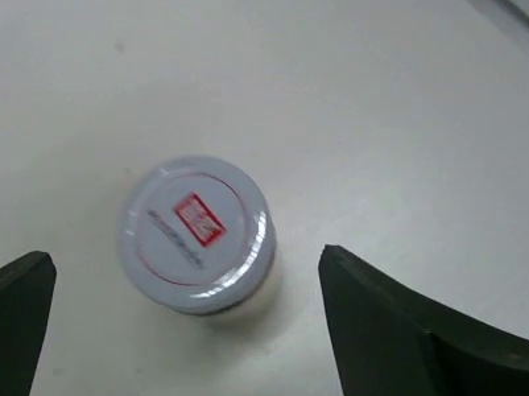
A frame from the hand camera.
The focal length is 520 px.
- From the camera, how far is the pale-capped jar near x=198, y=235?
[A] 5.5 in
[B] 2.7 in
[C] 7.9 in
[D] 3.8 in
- C
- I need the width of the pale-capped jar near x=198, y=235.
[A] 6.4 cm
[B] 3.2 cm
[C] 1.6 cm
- A
